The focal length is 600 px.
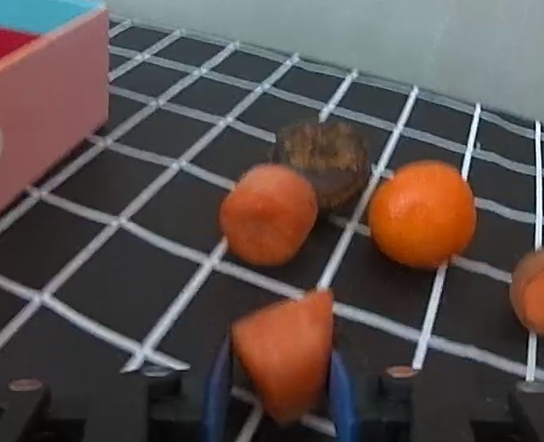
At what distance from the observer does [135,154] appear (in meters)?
0.260

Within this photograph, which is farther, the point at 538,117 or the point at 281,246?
the point at 538,117

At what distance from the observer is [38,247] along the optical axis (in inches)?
8.09

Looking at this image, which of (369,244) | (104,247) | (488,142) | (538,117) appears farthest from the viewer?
(538,117)

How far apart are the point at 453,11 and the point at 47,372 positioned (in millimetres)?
323

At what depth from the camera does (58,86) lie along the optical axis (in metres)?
0.227

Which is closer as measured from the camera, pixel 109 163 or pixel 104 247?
pixel 104 247

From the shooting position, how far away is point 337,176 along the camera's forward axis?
22.8 cm

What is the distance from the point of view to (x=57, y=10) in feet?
0.826

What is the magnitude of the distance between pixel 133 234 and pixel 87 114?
73mm

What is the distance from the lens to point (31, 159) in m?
0.226

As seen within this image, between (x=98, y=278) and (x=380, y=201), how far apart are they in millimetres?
102

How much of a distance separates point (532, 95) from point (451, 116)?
0.082 m

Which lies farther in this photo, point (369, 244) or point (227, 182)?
point (227, 182)

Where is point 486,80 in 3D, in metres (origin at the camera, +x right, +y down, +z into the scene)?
(0.142, -0.093, 0.375)

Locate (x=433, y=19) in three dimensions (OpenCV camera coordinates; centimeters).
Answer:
(10.5, -13.1, 36.7)

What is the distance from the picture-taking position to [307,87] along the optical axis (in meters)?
0.336

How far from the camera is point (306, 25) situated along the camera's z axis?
402 millimetres

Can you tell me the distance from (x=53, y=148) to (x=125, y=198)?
4.0 centimetres

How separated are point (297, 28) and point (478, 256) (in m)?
0.237

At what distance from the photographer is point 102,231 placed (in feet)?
0.709

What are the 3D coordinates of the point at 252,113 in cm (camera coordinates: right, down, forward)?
(-1.0, -5.5, 30.4)

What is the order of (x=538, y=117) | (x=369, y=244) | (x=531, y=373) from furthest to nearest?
(x=538, y=117), (x=369, y=244), (x=531, y=373)
